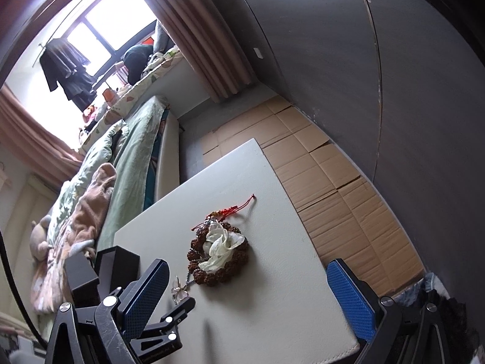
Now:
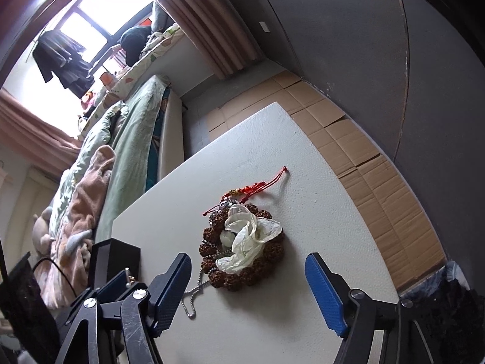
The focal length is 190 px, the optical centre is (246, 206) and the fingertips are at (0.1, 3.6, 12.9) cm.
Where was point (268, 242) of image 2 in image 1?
[235, 249]
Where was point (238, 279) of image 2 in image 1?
[214, 277]
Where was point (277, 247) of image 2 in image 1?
[242, 253]
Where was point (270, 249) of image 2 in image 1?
[236, 254]
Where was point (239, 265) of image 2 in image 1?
[213, 265]
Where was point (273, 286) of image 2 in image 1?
[240, 282]
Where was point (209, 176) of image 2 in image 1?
[197, 199]
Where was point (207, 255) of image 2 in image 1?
[193, 259]
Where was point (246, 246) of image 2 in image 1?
[219, 252]
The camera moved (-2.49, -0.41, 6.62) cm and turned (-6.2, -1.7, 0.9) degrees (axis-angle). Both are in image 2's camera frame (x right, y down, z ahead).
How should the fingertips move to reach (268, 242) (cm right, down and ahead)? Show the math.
Match in image 1: (235, 249)
Lens distortion: small
Corrected for the turn = (235, 249) rotated by (6.2, 1.7, -0.9) degrees = (241, 228)
Disparity in x = 241 - 268 = -27 px
Pixels from centre = 241 - 246 = -5 px
Depth = (focal length * move right - pixels from centre * move ahead) / disparity = (190 * (-2.49) - (-5) * 6.62) / (-27) = (-473.1 - (-33.1)) / (-27) = -440 / (-27) = 16.3 cm
Right of the camera = (x - centre x) * depth / focal length = (268 - 246) * 16.3 / 190 = 1.9 cm
Down from the camera = (y - centre y) * depth / focal length = (242 - 206) * 16.3 / 190 = 3.1 cm
Offset = (right, down, depth) - fingertips = (1.9, 3.1, 16.3) - (0.1, 3.6, 12.9) = (1.8, -0.5, 3.4) cm
If I closed now, would that point be between the fingertips? no
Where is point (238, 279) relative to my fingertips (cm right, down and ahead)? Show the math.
Match in image 1: (214, 277)
Lens distortion: small
Corrected for the turn = (214, 277) rotated by (6.2, 1.7, -0.9) degrees = (222, 255)
Disparity in y = 255 - 279 = -24 px
Pixels from centre = 255 - 206 = 49 px
Depth = (focal length * move down - pixels from centre * move ahead) / disparity = (190 * (-0.41) - 49 * 6.62) / (-24) = (-77.9 - 324.38) / (-24) = -402.28 / (-24) = 16.8 cm
Right of the camera: about -0.8 cm
Down from the camera: about 6.8 cm
Offset = (right, down, depth) - fingertips = (-0.8, 6.8, 16.8) - (0.1, 3.6, 12.9) = (-0.9, 3.2, 3.9) cm
If I closed now, would that point be between the fingertips? no
